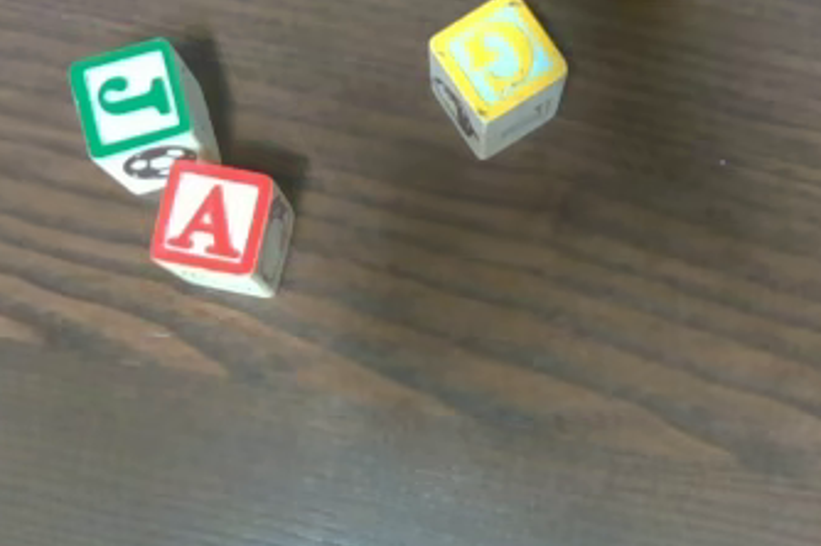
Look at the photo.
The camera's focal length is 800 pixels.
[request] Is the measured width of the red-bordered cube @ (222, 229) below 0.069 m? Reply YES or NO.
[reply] YES.
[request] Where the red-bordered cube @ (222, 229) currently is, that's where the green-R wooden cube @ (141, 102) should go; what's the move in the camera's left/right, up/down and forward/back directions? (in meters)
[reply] 0.024 right, then 0.037 down, then 0.003 back
